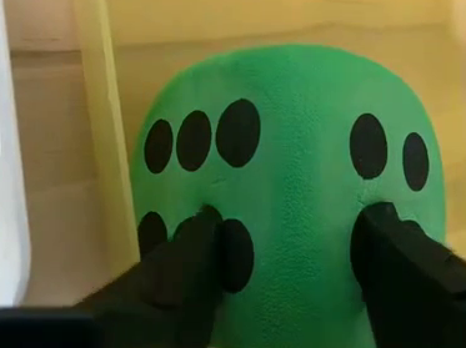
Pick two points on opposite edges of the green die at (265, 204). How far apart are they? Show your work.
Actual size ≈ 9.0 cm
Edge pixels: (134, 204), (445, 204)
Size in pixels = 445 − 134 = 311 px
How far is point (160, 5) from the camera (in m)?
0.17
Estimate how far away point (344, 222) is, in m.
0.09
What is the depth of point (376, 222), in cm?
8.9
